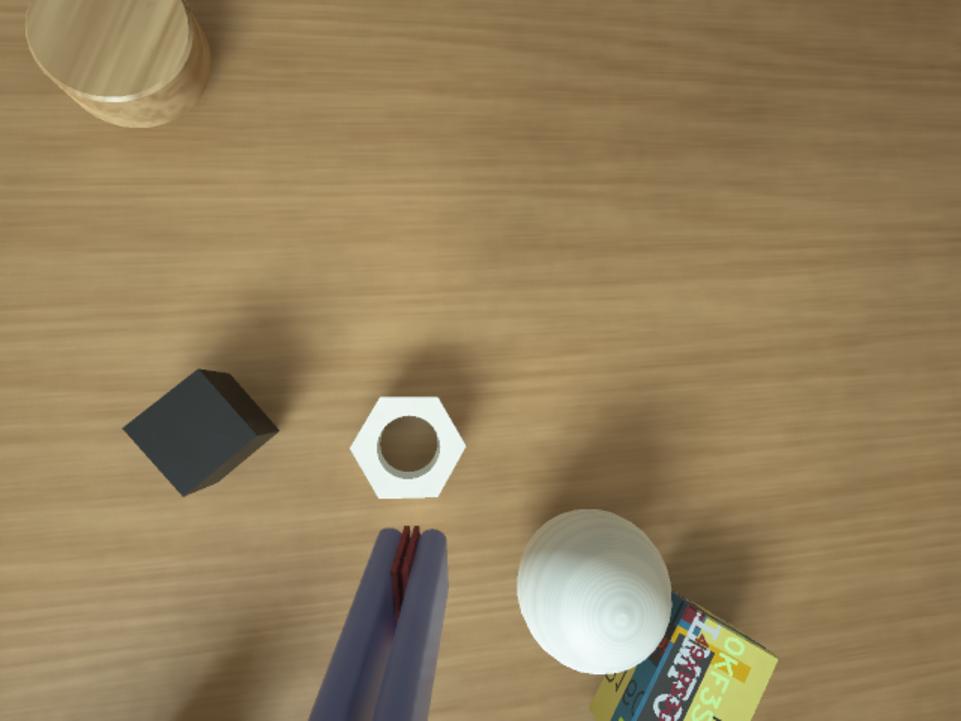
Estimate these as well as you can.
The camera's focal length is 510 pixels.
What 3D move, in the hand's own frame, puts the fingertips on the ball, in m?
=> 0.05 m right, 0.03 m down, 0.03 m forward
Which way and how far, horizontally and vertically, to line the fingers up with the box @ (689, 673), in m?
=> 0.09 m right, 0.08 m down
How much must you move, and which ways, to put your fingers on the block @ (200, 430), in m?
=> 0.08 m left, 0.01 m up, 0.05 m forward
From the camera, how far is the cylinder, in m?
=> about 0.19 m
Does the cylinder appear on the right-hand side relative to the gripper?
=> no
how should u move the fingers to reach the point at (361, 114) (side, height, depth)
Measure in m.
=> 0.04 m left, 0.12 m up, 0.14 m forward
